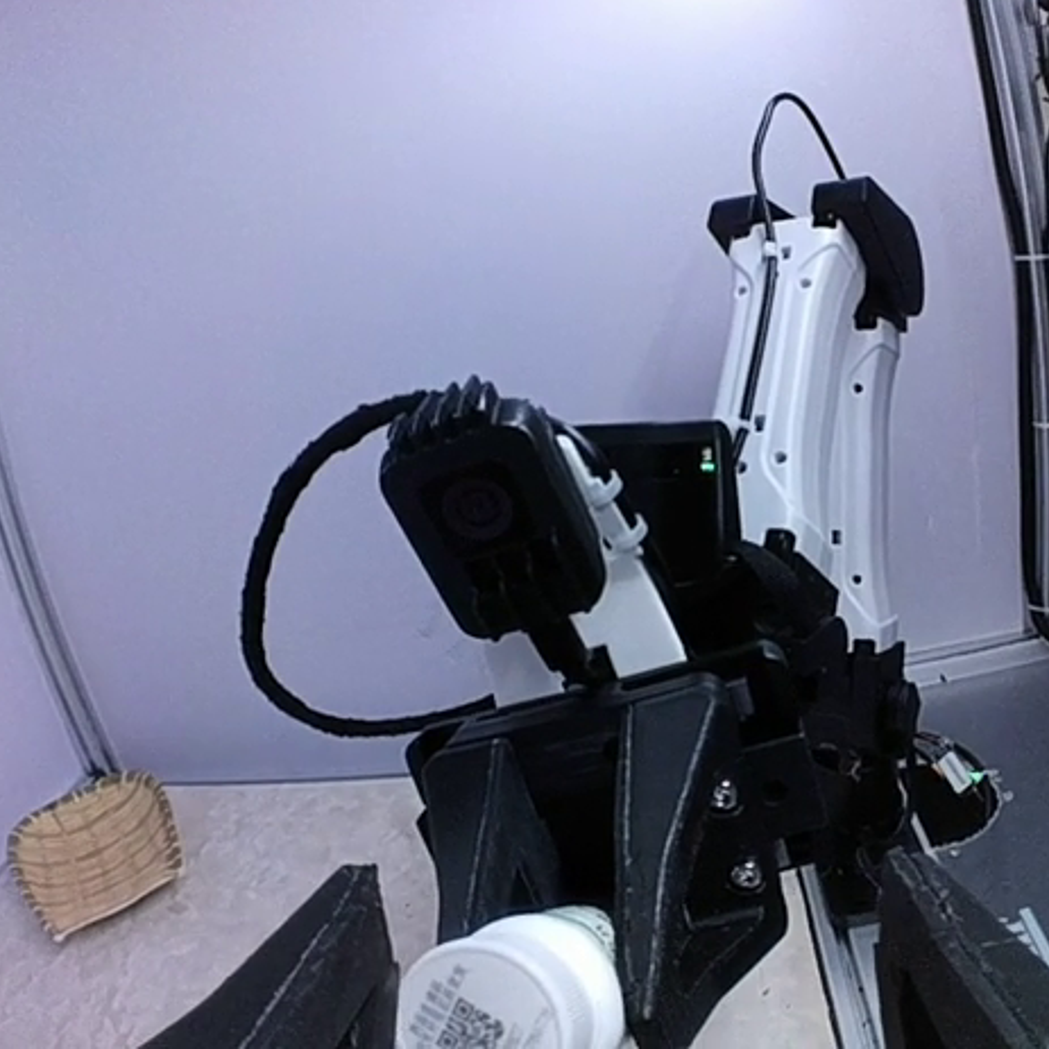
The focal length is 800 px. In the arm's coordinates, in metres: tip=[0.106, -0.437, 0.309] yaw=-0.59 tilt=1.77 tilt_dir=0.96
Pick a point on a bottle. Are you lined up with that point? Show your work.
Bottle: at (513, 984)
Going straight down, the gripper lands at: (662, 1023)
Error right in the picture ≈ -0.016 m
Error up in the picture ≈ -0.006 m (measured parallel to the ground, though from here the point appears above the landing spot)
Picture right, in the arm's axes = (cos(yaw), sin(yaw)) = (cos(-0.59), sin(-0.59)) = (0.831, -0.556)
Picture up, in the arm's axes = (-sin(yaw), cos(yaw)) = (0.556, 0.831)
Move = error right · picture right + error up · picture up = -0.016 · (0.831, -0.556) + (-0.006) · (0.556, 0.831) = (-0.017, 0.004) m
Target = tip + move = (0.106, -0.437) + (-0.017, 0.004) = (0.089, -0.433) m
Length of the move = √((-0.017)² + 0.004²) = 0.017 m
Lined up (within 0.02 m)? 0.017 < 0.02, so yes
